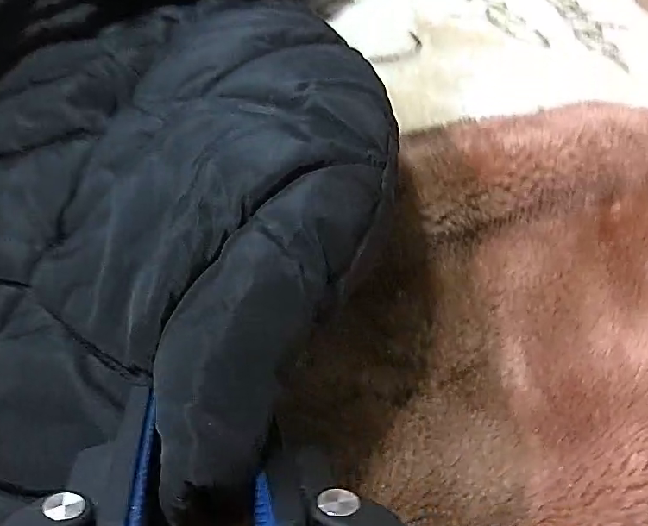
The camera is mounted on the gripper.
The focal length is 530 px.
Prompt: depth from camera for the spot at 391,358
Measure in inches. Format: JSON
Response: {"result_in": 7}

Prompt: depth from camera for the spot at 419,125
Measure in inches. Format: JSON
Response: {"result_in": 10}

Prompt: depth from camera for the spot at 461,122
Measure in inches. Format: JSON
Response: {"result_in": 9}

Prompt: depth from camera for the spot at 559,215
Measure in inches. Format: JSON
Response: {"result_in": 9}

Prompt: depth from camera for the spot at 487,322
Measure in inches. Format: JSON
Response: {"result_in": 8}

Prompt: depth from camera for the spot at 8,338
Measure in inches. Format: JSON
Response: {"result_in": 6}

